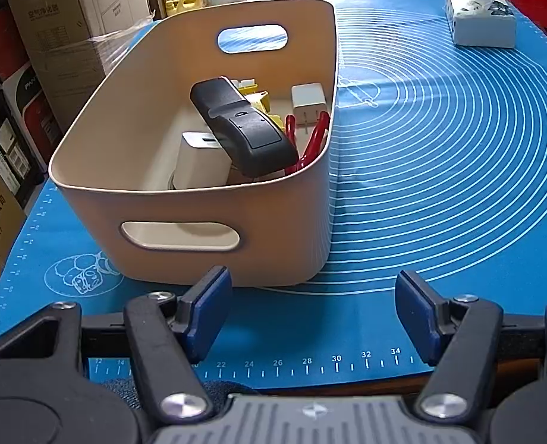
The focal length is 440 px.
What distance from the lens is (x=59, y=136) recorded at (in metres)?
1.323

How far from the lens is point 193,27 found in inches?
18.52

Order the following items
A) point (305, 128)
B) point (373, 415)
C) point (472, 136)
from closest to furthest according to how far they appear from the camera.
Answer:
point (373, 415)
point (472, 136)
point (305, 128)

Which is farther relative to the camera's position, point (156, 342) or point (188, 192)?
point (188, 192)

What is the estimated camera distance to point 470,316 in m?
0.088

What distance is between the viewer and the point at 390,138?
1.427ft

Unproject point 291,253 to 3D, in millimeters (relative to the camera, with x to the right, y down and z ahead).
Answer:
(12, 21, 296)

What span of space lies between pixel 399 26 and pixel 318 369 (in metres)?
0.542

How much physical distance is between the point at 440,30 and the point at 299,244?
484 mm

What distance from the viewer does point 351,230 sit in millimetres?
363

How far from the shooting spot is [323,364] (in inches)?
11.33

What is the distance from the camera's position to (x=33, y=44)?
1.060 metres

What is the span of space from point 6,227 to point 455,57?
1084 millimetres

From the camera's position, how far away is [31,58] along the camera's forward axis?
3.590 feet

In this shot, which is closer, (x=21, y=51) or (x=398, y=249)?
(x=398, y=249)

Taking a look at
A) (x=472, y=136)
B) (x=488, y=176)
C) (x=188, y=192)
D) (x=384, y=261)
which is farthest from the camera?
(x=472, y=136)

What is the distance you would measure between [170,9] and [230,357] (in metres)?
1.597

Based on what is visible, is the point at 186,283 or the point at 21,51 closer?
the point at 186,283

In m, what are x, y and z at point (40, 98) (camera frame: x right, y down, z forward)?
(-0.731, -0.358, 1.212)

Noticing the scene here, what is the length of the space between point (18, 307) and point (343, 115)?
1.283 ft

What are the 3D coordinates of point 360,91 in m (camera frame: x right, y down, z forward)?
(0.102, -0.154, 0.506)

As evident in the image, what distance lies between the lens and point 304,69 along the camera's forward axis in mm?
485

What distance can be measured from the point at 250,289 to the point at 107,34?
3.442ft
